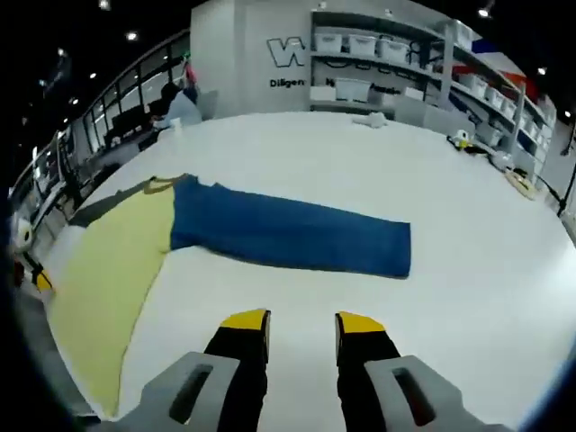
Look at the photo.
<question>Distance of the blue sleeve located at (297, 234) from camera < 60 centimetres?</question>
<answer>yes</answer>
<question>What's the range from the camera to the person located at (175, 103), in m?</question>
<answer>1.452 metres</answer>
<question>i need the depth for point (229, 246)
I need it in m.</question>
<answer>0.211 metres</answer>
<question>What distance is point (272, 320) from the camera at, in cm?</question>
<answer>15.3 centimetres</answer>
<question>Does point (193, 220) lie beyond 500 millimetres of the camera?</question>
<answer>no</answer>
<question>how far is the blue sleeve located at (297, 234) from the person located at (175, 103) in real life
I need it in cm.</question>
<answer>226.9 centimetres</answer>
